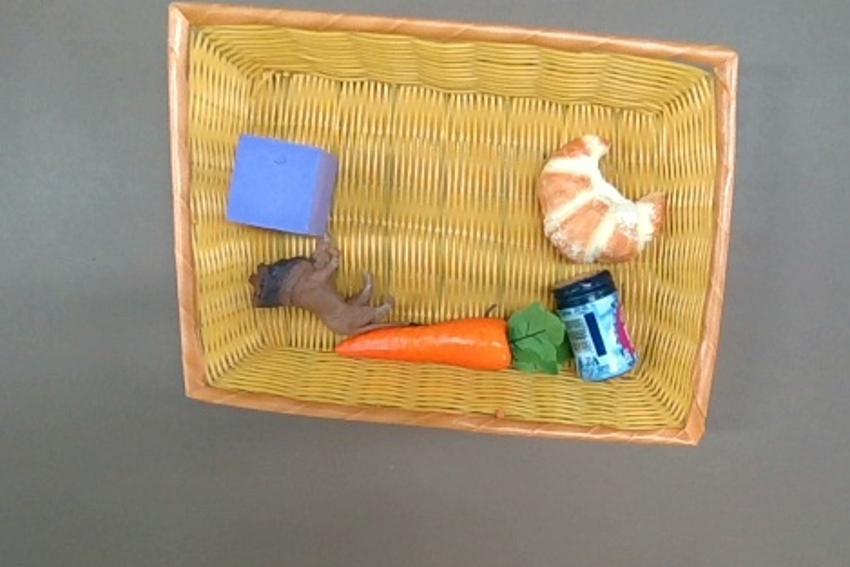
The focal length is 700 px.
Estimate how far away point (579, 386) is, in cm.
56.4
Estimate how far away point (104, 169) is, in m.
0.554
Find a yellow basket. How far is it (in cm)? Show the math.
Position in the image: (441, 116)
Endpoints: (175, 204), (728, 247)
Size in the image = √((728 - 175)² + (247 - 204)²) = 555 px
Real size ≈ 39.3 cm
Distance = focal length · real size / size in the image = 700 · 39.3 / 555 = 49.6 cm
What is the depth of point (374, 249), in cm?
55.8
